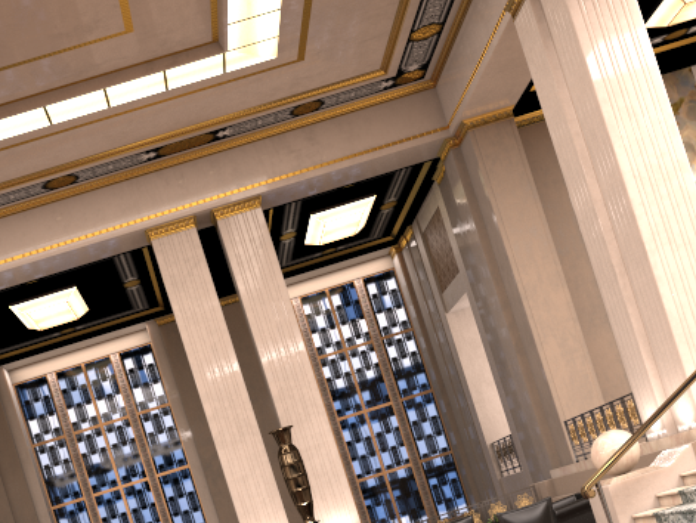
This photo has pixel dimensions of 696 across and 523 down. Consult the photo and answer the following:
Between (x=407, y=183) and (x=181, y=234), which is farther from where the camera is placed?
(x=407, y=183)

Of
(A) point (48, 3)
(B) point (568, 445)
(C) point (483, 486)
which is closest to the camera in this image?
(A) point (48, 3)

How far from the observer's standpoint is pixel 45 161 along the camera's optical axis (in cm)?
1857

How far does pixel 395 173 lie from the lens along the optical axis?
2219 cm

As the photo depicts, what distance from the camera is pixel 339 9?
16998mm

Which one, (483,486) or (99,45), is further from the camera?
(483,486)

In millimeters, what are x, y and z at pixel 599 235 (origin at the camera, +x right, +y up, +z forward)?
(2774, 254, 14946)

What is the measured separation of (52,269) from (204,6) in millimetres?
6023

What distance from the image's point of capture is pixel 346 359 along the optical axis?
2716 centimetres

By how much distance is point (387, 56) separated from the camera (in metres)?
19.1

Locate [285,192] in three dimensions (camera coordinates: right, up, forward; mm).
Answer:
(-957, 1018, 20468)

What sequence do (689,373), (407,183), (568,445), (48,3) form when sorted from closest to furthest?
(689,373) → (48,3) → (568,445) → (407,183)

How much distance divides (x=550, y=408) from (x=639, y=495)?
249 inches

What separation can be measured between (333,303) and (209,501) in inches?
193

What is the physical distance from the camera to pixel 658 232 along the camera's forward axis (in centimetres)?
1375

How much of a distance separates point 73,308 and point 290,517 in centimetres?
625

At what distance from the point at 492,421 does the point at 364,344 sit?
3.85 metres

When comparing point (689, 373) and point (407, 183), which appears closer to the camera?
point (689, 373)

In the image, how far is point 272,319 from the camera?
19761 mm

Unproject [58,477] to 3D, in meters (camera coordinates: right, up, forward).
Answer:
(-5.92, -4.35, 26.11)

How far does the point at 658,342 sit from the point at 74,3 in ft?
23.6

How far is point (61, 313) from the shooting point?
23.1 meters

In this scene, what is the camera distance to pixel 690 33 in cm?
2009
